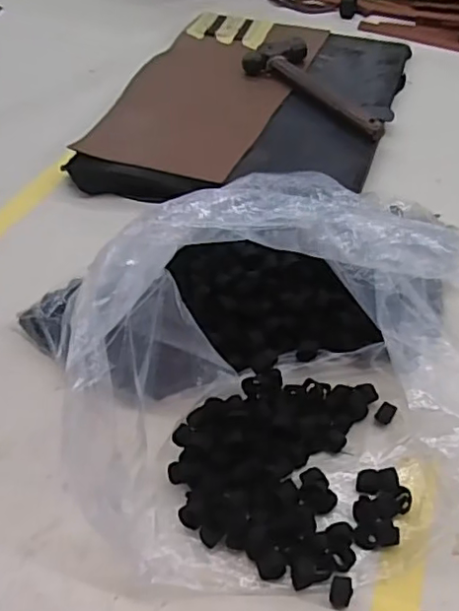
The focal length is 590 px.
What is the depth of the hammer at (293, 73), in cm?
62.8
